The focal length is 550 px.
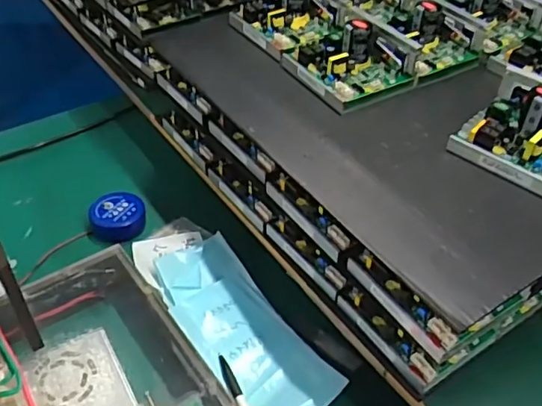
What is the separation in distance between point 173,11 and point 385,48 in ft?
1.100

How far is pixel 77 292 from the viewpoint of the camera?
0.549m

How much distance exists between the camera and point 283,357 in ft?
1.815

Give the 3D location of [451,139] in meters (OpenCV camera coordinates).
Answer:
(0.165, -0.058, 0.500)

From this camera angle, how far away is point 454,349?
420 mm

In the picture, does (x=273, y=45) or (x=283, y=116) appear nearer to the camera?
(x=283, y=116)

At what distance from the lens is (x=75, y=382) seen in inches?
18.93

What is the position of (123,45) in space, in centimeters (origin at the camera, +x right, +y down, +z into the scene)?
(-21.8, -23.3, 81.5)

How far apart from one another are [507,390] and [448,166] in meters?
0.203

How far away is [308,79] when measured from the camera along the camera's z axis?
0.568 metres

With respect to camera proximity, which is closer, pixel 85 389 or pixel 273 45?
pixel 85 389

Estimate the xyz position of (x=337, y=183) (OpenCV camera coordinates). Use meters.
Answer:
(0.058, -0.017, 0.478)

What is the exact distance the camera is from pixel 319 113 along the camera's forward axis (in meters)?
0.547

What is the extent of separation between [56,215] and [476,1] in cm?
57.6

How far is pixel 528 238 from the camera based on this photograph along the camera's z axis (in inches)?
17.10

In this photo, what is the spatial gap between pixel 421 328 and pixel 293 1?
39.8cm

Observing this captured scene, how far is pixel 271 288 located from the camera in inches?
24.90

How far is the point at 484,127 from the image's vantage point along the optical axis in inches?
19.11

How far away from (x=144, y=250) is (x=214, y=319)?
0.421ft

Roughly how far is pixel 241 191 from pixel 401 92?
0.656ft

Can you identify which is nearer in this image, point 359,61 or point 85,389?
point 85,389

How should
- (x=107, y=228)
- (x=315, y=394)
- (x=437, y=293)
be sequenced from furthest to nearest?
(x=107, y=228), (x=315, y=394), (x=437, y=293)

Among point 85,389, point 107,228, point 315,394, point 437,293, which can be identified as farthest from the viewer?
point 107,228
